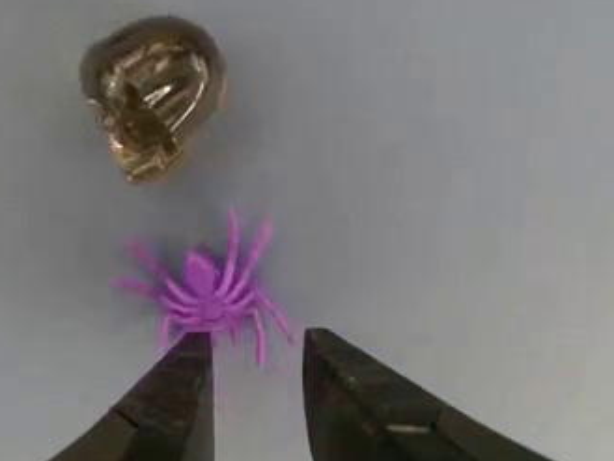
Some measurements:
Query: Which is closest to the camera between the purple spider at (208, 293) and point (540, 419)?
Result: purple spider at (208, 293)
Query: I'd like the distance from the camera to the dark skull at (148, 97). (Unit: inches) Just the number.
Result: 3.5
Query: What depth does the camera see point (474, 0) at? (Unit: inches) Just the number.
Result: 4.0
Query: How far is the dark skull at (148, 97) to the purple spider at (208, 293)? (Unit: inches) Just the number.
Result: 1.4
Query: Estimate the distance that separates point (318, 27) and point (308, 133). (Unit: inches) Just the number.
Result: 0.6
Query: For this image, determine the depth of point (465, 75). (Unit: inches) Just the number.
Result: 4.2
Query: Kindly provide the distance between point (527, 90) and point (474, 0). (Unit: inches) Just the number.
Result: 0.7
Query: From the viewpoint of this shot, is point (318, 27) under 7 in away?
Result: yes
